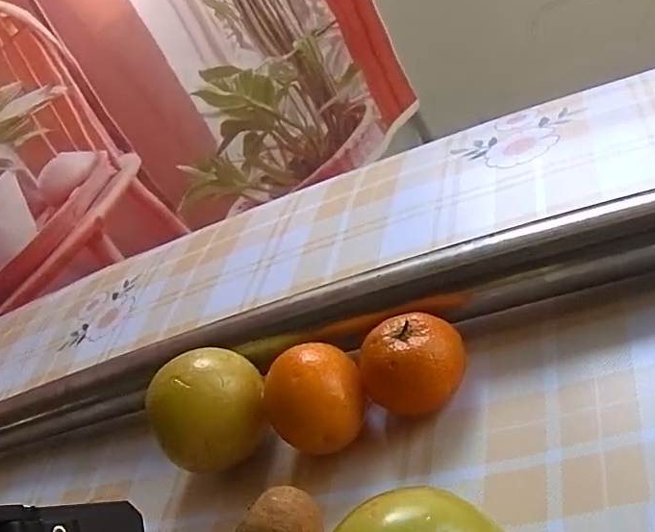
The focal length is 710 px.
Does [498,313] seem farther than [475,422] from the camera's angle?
Yes

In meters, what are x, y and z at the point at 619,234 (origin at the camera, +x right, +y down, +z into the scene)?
(0.097, -0.013, 0.227)

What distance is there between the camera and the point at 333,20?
1106 millimetres

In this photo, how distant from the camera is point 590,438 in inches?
7.74

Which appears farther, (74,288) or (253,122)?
(253,122)

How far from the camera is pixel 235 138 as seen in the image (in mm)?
1016

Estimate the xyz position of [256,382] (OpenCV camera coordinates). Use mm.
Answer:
(-27, 42, 263)

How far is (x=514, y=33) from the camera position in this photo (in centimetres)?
127.2

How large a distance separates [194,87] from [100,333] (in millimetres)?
602

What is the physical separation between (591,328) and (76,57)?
789 millimetres

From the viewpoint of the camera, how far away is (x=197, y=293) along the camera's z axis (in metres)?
0.41

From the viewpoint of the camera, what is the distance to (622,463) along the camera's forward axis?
0.18 meters

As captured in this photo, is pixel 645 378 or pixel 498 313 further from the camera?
pixel 498 313

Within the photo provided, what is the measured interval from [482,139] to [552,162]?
63 millimetres

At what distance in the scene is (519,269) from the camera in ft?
0.79

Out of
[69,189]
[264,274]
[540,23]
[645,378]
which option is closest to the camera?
[645,378]

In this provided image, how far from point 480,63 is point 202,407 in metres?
1.20

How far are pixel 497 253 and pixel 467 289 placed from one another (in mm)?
17

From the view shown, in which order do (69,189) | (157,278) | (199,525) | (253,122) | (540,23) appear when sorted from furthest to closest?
(540,23) → (253,122) → (69,189) → (157,278) → (199,525)

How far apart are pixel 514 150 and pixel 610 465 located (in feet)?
0.67

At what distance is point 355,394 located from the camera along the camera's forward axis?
0.24 metres

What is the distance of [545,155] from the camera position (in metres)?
0.33

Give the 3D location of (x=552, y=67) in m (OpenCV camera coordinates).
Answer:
(0.416, -0.392, 1.300)
